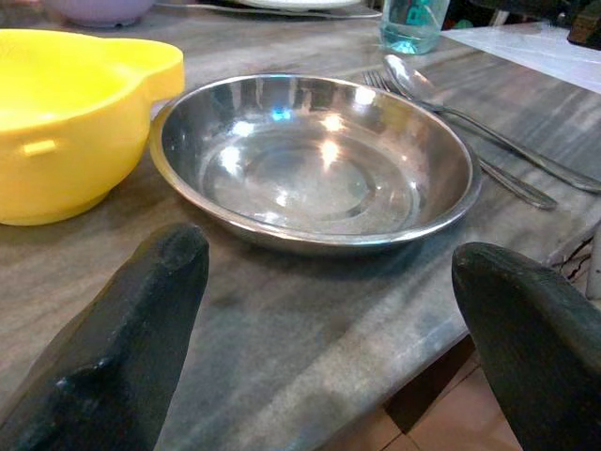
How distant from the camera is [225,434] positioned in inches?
4.48

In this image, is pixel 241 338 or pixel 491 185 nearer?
pixel 241 338

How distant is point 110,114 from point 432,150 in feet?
0.548

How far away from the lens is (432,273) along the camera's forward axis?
0.174 metres

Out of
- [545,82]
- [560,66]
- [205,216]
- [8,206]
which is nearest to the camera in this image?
[8,206]

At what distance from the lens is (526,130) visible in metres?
0.308

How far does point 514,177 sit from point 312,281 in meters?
0.168

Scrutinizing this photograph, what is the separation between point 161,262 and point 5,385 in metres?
0.086

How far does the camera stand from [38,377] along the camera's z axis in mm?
55

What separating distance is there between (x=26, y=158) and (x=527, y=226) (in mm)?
233

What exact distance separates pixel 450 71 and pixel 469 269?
0.372 m

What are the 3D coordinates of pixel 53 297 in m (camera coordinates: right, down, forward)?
(-0.093, 0.026, 0.140)

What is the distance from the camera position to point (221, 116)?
218 millimetres

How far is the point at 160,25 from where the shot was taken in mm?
396

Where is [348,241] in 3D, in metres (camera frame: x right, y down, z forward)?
(0.016, 0.005, 0.137)

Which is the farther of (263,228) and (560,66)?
(560,66)

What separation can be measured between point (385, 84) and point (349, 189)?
179mm

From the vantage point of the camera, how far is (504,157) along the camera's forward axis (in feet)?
0.874

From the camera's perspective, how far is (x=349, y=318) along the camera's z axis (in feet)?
0.496

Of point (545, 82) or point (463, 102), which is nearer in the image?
point (463, 102)

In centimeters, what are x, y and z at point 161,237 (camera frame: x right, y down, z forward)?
(-3.2, 0.3, 8.6)

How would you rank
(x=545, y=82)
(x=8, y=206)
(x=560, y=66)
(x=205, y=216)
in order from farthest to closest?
(x=560, y=66)
(x=545, y=82)
(x=205, y=216)
(x=8, y=206)

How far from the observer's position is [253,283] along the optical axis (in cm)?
15.7
